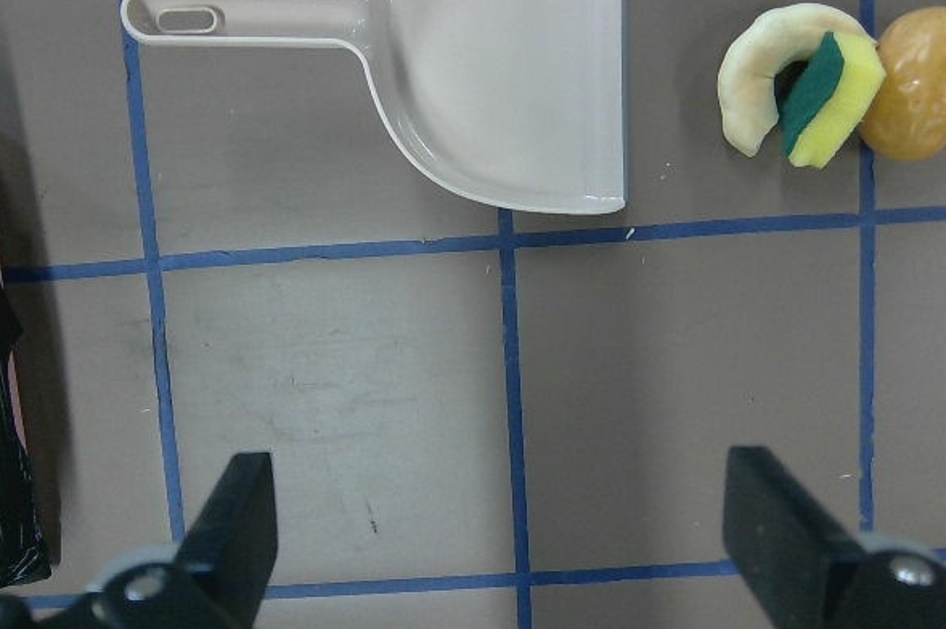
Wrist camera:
[request] Which image direction, right or left, takes a centred tool away from the dustpan handle?
[reply] Right.
[request] After turning the printed photo 180 degrees, which side of the dustpan handle is the yellow-and-green sponge on, right or left?
[reply] Left.
[request] Which half, top or bottom, does the yellow-and-green sponge occupy after the frame is given a three-quarter turn anticlockwise?
[reply] Bottom.
